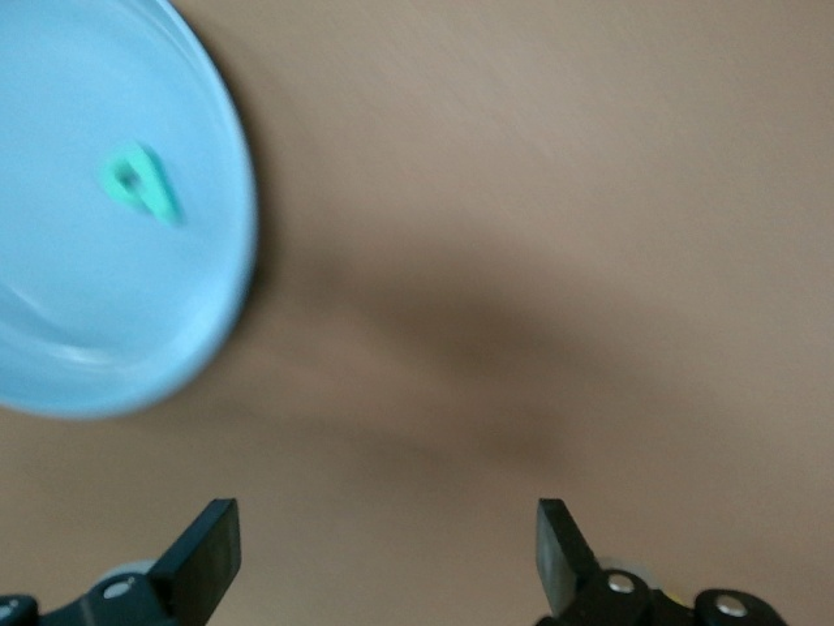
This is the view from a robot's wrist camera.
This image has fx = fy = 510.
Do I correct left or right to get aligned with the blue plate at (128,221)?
left

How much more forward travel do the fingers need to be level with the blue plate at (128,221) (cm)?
6.7

